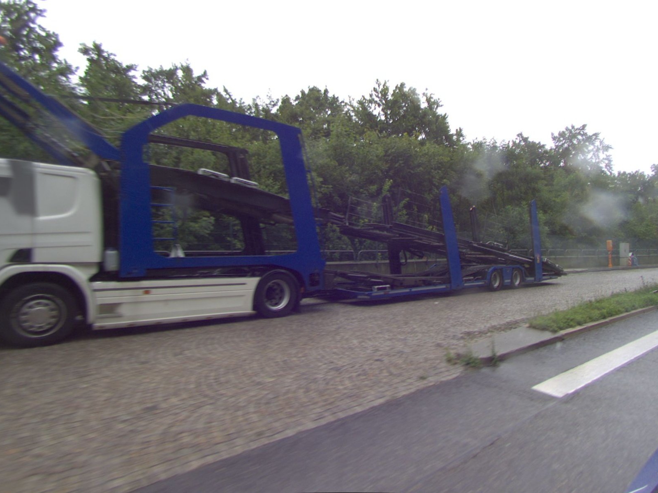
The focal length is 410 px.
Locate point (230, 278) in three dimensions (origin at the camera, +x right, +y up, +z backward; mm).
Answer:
(-1842, -575, -7804)

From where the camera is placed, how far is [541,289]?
13.3m

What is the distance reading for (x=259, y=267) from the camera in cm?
945

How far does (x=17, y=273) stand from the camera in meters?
5.90

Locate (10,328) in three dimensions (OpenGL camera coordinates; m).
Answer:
(-4.31, -1.08, -5.77)

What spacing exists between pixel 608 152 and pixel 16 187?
57102 millimetres

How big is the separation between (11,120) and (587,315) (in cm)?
1112

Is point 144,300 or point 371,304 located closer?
point 144,300

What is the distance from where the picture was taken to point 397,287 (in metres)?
10.4

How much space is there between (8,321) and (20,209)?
1.49m

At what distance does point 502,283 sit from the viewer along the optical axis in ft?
43.8

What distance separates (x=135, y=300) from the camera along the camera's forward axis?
6791 millimetres

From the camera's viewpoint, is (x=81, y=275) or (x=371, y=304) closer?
(x=81, y=275)

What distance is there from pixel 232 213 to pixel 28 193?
4.67 meters

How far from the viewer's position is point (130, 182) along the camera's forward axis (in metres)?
6.74

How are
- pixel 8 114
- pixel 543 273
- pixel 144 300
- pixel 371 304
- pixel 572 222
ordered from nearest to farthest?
pixel 144 300 → pixel 8 114 → pixel 371 304 → pixel 543 273 → pixel 572 222

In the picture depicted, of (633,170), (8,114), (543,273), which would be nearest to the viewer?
(8,114)

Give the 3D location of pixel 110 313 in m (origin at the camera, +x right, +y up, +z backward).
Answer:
(-3.42, -1.01, -6.60)

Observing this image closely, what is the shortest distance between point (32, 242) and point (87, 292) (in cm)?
99

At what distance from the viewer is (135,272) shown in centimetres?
680

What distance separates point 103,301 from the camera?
657cm

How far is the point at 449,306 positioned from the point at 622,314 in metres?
3.46

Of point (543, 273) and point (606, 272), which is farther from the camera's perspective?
point (606, 272)
